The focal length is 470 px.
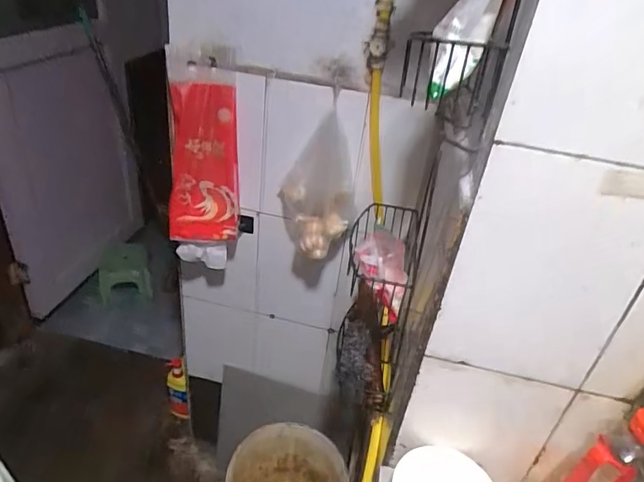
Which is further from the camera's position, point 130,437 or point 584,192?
point 130,437

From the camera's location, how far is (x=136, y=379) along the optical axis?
1679 mm

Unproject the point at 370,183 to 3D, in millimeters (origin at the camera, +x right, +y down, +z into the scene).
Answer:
(131, -155, 1275)

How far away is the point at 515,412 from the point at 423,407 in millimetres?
125

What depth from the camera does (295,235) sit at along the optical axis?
3.453 ft

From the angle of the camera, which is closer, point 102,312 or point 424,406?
point 424,406

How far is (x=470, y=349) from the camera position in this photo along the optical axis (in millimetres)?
612

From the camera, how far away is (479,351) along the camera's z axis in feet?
2.001

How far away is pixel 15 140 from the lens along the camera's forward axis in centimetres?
174.3

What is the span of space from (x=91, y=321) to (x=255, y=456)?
3.502 feet

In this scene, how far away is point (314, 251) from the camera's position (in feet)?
3.028

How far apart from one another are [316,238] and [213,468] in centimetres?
94.9

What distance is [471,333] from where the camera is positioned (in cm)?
60.1

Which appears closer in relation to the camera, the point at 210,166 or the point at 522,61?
the point at 522,61

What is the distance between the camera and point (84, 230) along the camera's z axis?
1984 mm

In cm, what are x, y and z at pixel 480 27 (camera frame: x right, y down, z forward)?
(18.3, -24.8, 54.7)

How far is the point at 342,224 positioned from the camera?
0.920 m

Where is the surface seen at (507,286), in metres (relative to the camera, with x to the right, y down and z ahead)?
(0.220, 0.055, 0.561)

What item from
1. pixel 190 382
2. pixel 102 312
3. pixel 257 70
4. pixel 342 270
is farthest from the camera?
pixel 102 312

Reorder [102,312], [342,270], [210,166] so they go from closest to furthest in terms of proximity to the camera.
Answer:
[210,166]
[342,270]
[102,312]

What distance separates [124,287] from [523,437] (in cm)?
176.5

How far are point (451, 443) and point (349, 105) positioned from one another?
640 mm

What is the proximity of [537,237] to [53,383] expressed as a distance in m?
1.700
